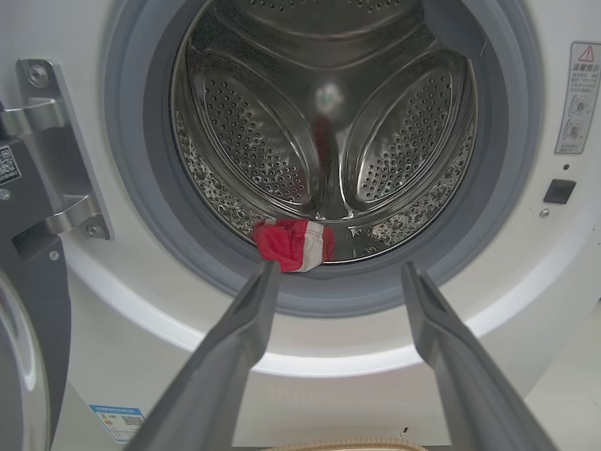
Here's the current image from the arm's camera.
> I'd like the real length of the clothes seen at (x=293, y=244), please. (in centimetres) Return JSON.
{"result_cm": 10.0}
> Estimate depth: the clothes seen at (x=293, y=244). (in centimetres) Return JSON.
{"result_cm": 35.1}
